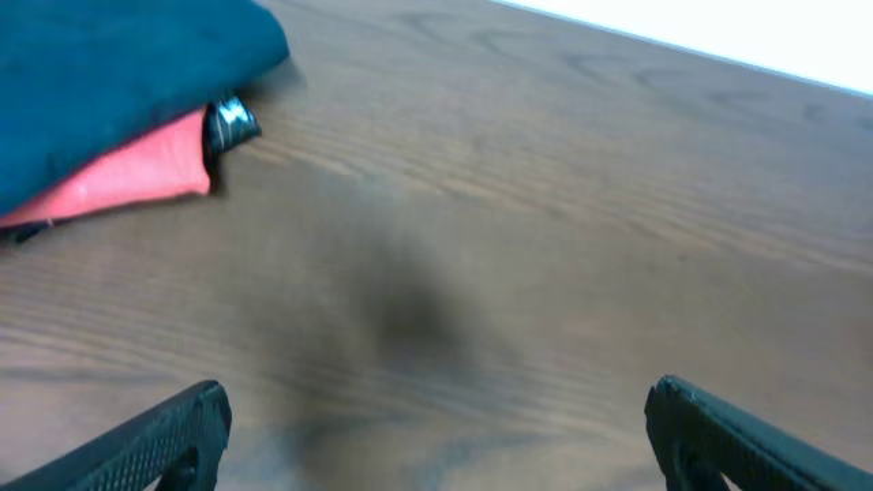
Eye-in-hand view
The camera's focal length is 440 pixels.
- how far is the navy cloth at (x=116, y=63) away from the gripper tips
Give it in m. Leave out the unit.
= 0.314
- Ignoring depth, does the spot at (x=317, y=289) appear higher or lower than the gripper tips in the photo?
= higher
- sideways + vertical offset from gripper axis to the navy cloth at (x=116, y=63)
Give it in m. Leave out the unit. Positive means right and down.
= (-0.206, -0.054)
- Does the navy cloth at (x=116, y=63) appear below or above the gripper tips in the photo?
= above
